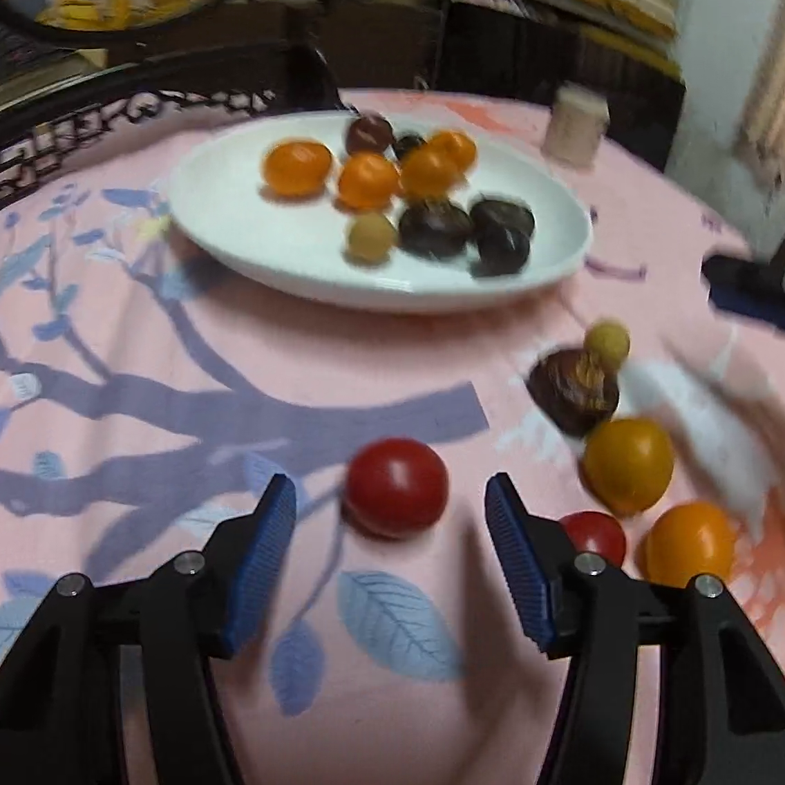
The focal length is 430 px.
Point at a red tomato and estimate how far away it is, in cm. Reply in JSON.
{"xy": [395, 488], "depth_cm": 11.4}
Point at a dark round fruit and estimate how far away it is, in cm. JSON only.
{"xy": [433, 229], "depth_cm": 20.6}
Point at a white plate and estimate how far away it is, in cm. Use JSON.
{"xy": [287, 247], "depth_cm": 21.3}
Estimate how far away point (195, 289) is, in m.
0.187
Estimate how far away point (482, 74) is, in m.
2.090
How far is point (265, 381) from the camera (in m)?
0.160
